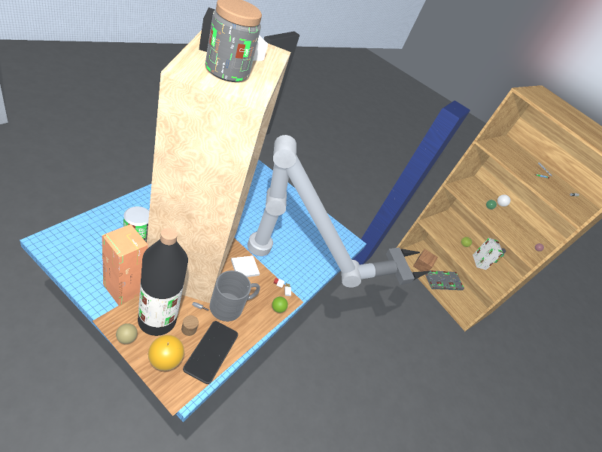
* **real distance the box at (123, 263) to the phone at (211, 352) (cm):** 28.8
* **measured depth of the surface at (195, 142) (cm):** 73.8
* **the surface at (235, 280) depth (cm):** 106.0
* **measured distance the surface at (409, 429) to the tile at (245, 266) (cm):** 130.1
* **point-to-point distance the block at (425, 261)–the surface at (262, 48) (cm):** 79.2
